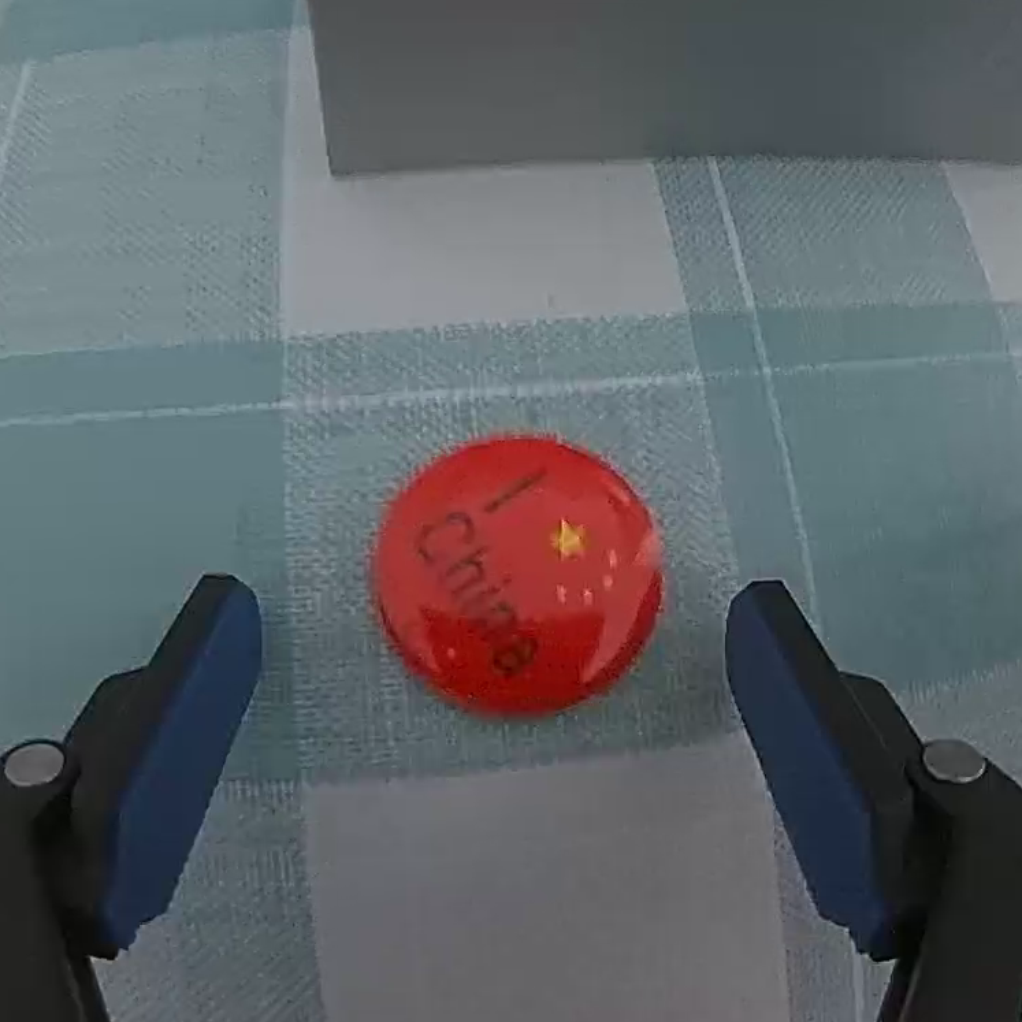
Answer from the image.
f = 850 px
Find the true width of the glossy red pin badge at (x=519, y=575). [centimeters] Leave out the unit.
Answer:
4.4
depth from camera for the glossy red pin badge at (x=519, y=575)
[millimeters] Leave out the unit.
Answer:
121
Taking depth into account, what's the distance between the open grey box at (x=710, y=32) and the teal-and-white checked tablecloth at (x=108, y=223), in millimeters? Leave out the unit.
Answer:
114
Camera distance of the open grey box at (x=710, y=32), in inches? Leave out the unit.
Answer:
5.0
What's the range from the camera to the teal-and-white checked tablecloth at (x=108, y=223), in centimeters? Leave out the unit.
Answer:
14.6
